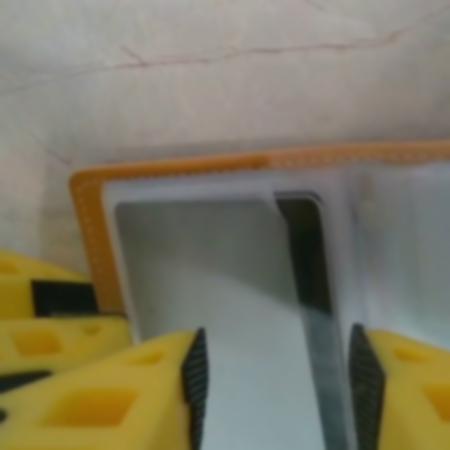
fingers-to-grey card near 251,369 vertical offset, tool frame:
Down by 2.6 cm
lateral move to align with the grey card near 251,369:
Left by 0.6 cm
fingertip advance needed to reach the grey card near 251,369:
2.0 cm
